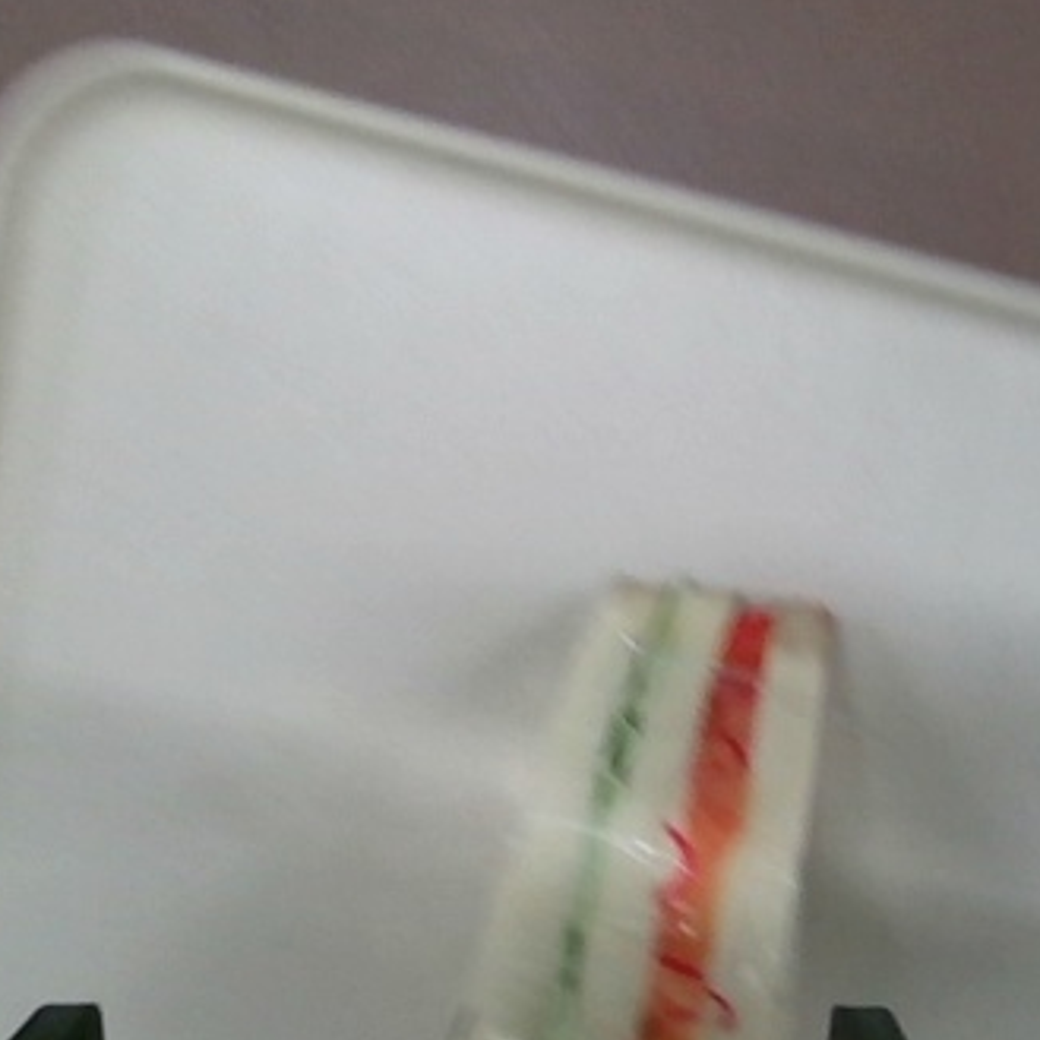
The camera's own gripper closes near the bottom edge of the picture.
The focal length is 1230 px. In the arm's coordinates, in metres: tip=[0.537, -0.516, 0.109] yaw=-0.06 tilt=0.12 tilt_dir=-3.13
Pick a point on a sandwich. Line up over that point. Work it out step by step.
Sandwich: pixel (655, 934)
Going straight down, the gripper lands at: (527, 890)
Error right in the picture ≈ 0.021 m
Error up in the picture ≈ -0.006 m
Picture right, in the arm's axes = (cos(yaw), sin(yaw)) = (cos(-0.06), sin(-0.06)) = (0.998, -0.060)
Picture up, in the arm's axes = (-sin(yaw), cos(yaw)) = (0.060, 0.998)
Move = error right × picture right + error up × picture up = 0.021 × (0.998, -0.060) + (-0.006) × (0.060, 0.998) = (0.021, -0.007) m
Target = tip + move = (0.537, -0.516) + (0.021, -0.007) = (0.558, -0.523) m
Distance to move = √(0.021² + (-0.007)²) = 0.022 m
Already lined up (within 0.02 m)? 0.022 ≥ 0.02, so no
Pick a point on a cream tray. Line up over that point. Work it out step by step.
Cream tray: pixel (273, 488)
Going straight down, the gripper lands at: (527, 890)
Error right in the picture ≈ -0.061 m
Error up in the picture ≈ 0.065 m
Picture right, in the arm's axes = (cos(yaw), sin(yaw)) = (cos(-0.06), sin(-0.06)) = (0.998, -0.060)
Picture up, in the arm's axes = (-sin(yaw), cos(yaw)) = (0.060, 0.998)
Move = error right × picture right + error up × picture up = -0.061 × (0.998, -0.060) + 0.065 × (0.060, 0.998) = (-0.057, 0.069) m
Target = tip + move = (0.537, -0.516) + (-0.057, 0.069) = (0.480, -0.447) m
Distance to move = √((-0.057)² + 0.069²) = 0.089 m
Already lined up (within 0.02 m)? 0.089 ≥ 0.02, so no
